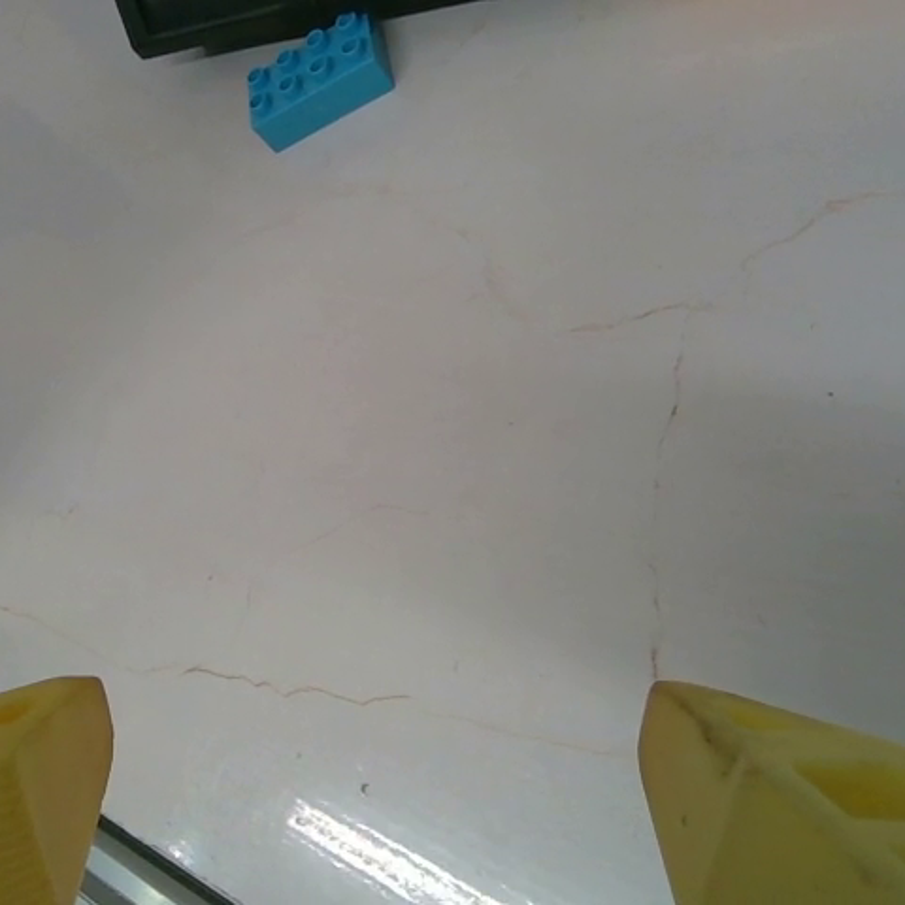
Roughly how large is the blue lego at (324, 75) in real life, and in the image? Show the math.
Physical size ≈ 6.5 cm
Edge pixels: (251, 116), (383, 43)
Apparent size = sqrt((383 - 251)^2 + (116 - 43)^2) = 151 px
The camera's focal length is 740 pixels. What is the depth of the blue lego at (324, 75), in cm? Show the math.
Depth = focal length * physical size / apparent size = 740 * 6.5 / 151 = 31.9 cm
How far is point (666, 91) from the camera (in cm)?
25.5
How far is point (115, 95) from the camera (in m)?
0.429
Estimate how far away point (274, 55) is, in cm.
36.5
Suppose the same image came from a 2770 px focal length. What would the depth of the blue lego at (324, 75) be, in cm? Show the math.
Depth = focal length * physical size / apparent size = 2770 * 6.5 / 151 = 119.2 cm
